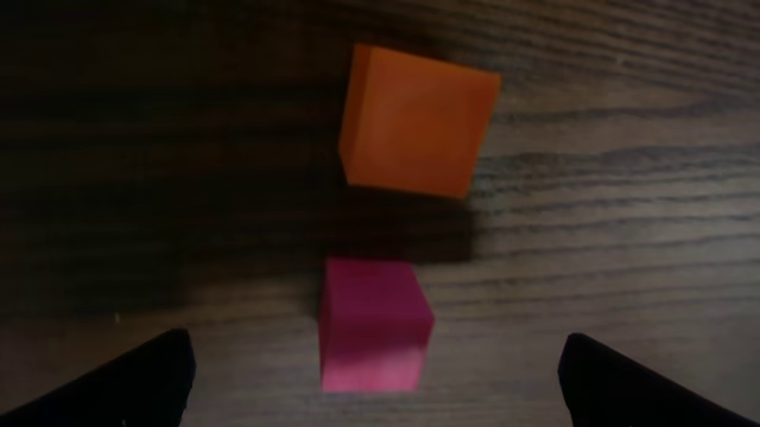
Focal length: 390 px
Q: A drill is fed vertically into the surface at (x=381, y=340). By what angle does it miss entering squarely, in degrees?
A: 2
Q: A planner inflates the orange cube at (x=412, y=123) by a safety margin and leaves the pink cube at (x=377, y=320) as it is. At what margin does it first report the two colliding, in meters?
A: 0.030
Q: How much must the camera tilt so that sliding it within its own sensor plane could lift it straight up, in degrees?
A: 63
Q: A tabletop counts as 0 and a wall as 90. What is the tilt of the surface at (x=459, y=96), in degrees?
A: 1
